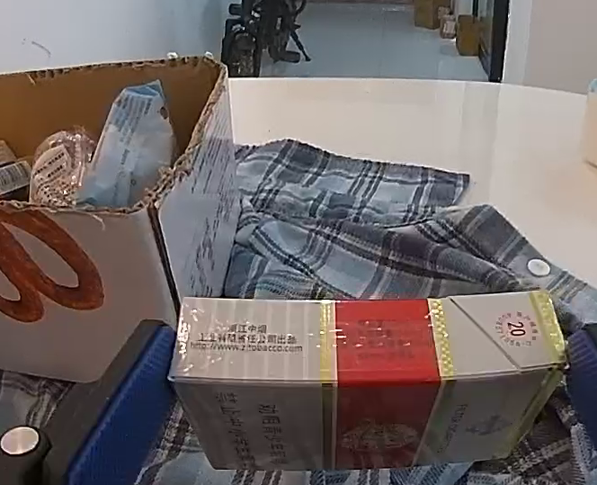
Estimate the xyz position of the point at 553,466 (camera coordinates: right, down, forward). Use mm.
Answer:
(85, 80, 166)

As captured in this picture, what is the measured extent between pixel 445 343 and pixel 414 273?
161mm

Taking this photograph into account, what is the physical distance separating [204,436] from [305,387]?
0.03m

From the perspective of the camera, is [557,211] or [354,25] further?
[354,25]

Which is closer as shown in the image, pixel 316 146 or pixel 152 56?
pixel 316 146

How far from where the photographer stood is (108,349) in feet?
0.68

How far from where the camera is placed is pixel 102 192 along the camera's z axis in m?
0.22

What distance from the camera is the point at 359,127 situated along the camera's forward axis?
1.415 ft

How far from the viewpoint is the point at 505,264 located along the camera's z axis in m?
0.28

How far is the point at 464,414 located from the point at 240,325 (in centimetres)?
5.3

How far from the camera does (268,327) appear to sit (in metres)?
0.12

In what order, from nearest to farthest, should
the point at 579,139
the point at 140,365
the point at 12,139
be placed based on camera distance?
the point at 140,365 < the point at 12,139 < the point at 579,139

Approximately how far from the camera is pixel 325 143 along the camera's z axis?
0.41 meters

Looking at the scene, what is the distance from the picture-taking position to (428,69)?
8.597 ft

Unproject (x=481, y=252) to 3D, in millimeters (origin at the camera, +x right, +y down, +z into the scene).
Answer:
(96, 6, 280)

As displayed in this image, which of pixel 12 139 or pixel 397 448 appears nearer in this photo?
pixel 397 448

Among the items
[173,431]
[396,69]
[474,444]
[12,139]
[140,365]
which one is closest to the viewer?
[140,365]

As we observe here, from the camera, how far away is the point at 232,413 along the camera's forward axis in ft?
0.38

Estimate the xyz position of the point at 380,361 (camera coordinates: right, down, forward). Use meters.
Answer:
(0.016, 0.024, 0.109)

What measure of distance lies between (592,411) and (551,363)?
1.5cm

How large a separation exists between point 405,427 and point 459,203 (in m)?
0.24

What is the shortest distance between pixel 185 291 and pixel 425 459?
0.352ft

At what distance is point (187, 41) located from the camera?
217.5 cm
